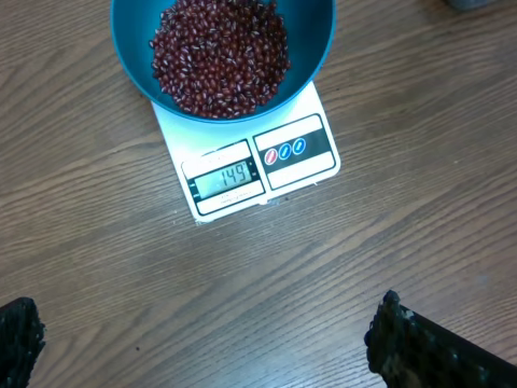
- My fingers need to get to the bowl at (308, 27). Left or right, up or down, forward or back, by how much each?
(a) right 8 cm, down 7 cm and forward 26 cm
(b) right 8 cm, up 7 cm and forward 26 cm
(c) left 8 cm, down 7 cm and forward 26 cm
(d) left 8 cm, up 7 cm and forward 26 cm
- (b)
- what depth is the display at
(a) 16 cm
(b) 34 cm
- (b)
- Say whether the white kitchen scale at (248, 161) is less than 20 cm from the pincer tips.
(a) Yes
(b) No
- (b)
- Give me the side offset to the display, measured from the fingertips. Roughly is fine.
- Right 2 cm.
